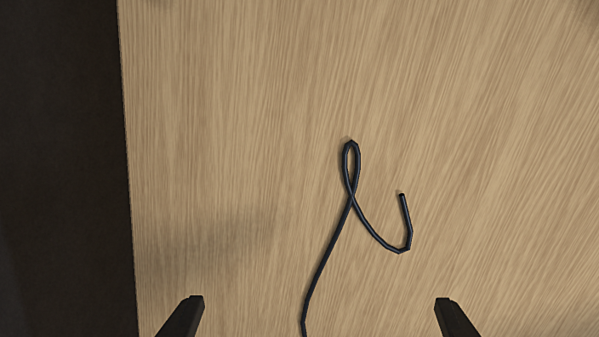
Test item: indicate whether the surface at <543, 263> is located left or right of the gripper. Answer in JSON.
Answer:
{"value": "right"}
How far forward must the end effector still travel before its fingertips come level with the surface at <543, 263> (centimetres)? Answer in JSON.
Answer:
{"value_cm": 12.1}
